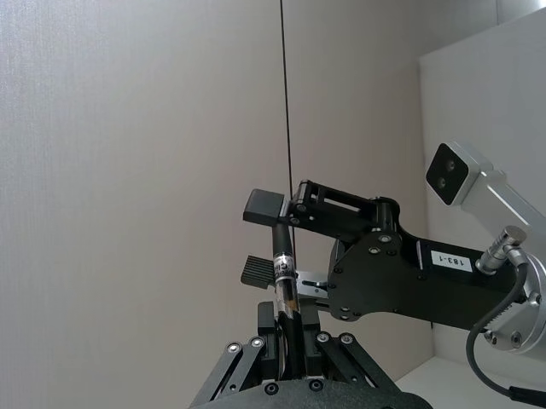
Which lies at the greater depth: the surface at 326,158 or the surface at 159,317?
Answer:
surface at 326,158
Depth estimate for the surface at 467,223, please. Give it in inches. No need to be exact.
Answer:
26
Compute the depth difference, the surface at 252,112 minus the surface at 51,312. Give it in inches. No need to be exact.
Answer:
7
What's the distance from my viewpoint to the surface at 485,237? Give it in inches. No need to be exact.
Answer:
25
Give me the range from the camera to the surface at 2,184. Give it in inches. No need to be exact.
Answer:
12
